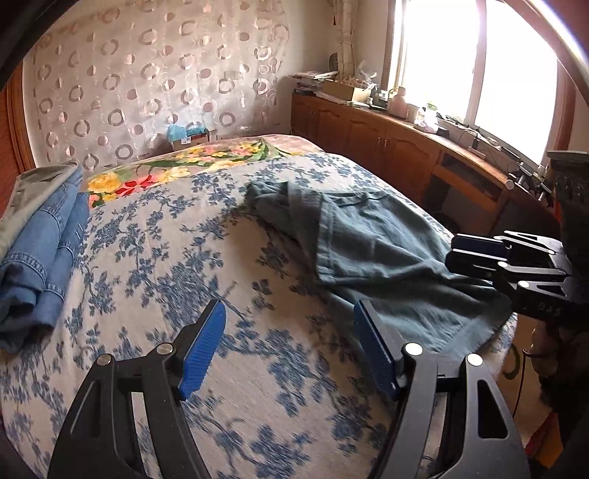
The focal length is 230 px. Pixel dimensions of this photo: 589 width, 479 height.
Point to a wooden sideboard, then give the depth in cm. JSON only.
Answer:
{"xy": [405, 147], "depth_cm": 112.5}

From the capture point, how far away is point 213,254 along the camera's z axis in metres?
0.222

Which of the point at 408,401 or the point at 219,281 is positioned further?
the point at 219,281

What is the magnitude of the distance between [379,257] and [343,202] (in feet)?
0.393

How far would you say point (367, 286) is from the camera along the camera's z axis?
0.188 metres

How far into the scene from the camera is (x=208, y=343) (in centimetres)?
8.9

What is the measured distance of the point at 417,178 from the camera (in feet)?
3.748

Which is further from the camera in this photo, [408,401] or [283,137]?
[283,137]

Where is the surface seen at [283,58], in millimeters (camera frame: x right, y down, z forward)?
(-43, -1629, 1449)

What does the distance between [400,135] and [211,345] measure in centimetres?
143.4

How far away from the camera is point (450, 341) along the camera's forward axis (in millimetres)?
154

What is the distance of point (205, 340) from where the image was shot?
87 millimetres

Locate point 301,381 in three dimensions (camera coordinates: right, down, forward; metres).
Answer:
(0.009, 0.091, 0.142)

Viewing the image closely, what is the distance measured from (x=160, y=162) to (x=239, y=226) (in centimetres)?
99.9

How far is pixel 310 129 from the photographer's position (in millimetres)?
1744

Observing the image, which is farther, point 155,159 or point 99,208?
point 155,159

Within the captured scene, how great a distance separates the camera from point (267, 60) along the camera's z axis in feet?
4.626

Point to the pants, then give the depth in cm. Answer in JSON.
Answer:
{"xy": [372, 254], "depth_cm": 20.1}

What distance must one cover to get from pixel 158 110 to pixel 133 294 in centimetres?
178.3
